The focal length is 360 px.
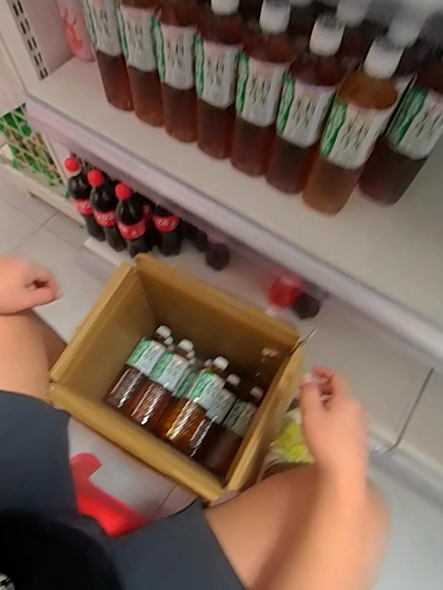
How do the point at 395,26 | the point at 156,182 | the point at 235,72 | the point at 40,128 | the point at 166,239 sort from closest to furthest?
the point at 395,26
the point at 235,72
the point at 156,182
the point at 40,128
the point at 166,239

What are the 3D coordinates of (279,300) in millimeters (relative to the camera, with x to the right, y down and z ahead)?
(140, 17, 900)

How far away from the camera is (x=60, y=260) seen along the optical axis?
1115 millimetres

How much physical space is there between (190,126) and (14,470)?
531mm

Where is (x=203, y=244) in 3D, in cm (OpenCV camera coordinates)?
(-4.8, -12.5, 92.9)

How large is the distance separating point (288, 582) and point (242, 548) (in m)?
0.08

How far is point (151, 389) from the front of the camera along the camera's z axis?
745 millimetres

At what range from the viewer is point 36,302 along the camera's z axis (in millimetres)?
488

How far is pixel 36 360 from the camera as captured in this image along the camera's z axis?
526 millimetres

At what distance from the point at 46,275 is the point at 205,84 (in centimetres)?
33.0

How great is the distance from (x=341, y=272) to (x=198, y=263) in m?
0.49

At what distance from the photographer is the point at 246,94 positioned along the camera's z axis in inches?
18.21

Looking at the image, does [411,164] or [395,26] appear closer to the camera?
[395,26]

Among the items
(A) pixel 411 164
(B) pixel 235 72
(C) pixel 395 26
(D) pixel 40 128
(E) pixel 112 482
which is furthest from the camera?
(E) pixel 112 482

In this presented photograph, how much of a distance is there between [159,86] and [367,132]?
12.47 inches

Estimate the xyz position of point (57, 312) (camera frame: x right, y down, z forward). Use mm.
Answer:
(-471, 54, 1016)

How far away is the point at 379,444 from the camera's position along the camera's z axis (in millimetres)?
774

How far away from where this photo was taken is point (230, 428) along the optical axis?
0.77 metres

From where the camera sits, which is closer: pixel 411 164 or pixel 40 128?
pixel 411 164

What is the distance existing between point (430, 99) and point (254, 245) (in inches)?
9.98

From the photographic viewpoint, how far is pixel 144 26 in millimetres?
478

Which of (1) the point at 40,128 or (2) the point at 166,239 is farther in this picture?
(2) the point at 166,239

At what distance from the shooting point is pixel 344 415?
383 mm
